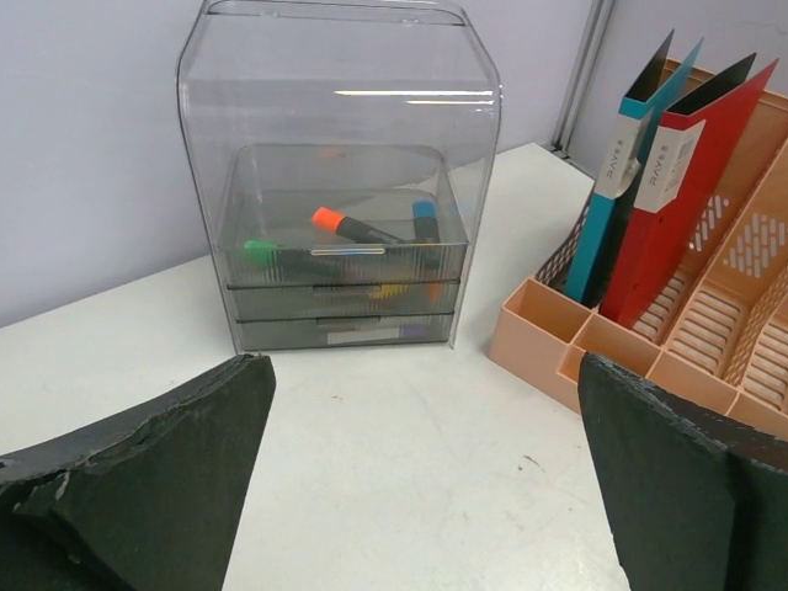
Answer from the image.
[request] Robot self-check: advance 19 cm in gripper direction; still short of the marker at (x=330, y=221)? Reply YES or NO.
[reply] YES.
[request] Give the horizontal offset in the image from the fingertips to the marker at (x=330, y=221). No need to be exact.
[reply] Left: 9 cm.
